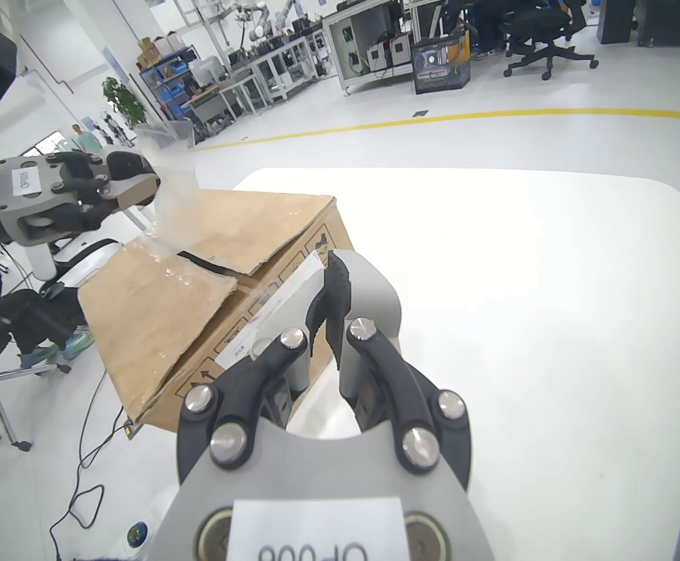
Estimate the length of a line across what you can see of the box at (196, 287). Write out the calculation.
True size ≈ 22.8 cm
Edges: (110, 377), (287, 194)
Apparent size = √((287 − 110)² + (377 − 194)²) = 255 px
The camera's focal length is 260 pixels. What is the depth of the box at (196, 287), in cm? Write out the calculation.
Distance = focal length × true size ÷ apparent size = 260 × 22.8 ÷ 255 = 23.2 cm
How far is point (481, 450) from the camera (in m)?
0.211
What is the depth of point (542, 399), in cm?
21.5
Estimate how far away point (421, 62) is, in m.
2.346
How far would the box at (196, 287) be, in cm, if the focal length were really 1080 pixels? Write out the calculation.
Distance = focal length × true size ÷ apparent size = 1080 × 22.8 ÷ 255 = 96.6 cm
